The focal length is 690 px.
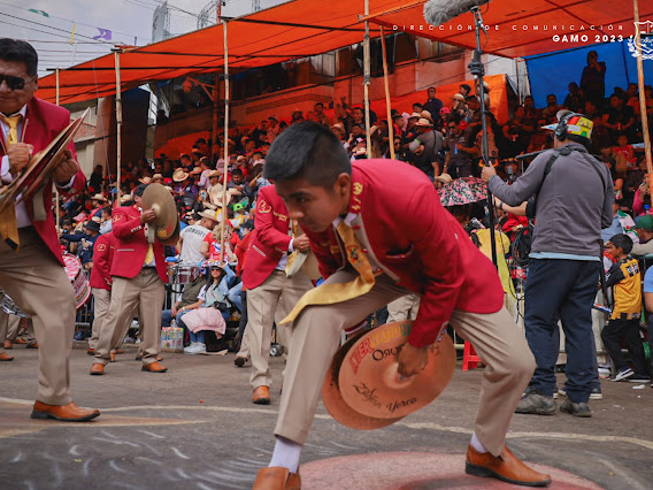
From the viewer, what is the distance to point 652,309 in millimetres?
7223

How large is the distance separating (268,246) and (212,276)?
5.62 metres

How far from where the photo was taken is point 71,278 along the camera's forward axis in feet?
34.7

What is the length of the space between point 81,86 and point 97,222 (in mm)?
4333

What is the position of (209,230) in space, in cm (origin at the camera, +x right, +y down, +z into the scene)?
(-218, -27, 1287)

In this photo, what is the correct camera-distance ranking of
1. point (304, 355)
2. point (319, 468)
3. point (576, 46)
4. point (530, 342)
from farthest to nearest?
point (576, 46)
point (530, 342)
point (319, 468)
point (304, 355)

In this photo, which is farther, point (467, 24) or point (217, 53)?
point (217, 53)

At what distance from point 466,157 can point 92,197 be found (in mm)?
12172

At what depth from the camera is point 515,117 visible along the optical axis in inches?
543

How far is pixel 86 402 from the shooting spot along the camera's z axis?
5.41 m

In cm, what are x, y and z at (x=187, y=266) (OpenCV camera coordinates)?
(-246, 38, 1224)

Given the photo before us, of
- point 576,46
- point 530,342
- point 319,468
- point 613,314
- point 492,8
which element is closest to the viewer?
point 319,468

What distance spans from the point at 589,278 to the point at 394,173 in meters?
2.99

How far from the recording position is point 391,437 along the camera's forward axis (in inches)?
158

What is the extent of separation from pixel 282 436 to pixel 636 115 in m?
11.8

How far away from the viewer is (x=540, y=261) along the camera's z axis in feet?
17.2

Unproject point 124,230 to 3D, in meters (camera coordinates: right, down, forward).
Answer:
(-2.31, -0.16, 7.89)

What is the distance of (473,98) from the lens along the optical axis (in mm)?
13095

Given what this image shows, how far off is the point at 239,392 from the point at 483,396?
3.55 metres

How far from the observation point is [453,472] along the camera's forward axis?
3.24 m

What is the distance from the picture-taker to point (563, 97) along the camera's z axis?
47.5 ft

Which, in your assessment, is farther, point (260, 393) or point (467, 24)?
point (467, 24)

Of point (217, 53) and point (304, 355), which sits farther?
point (217, 53)
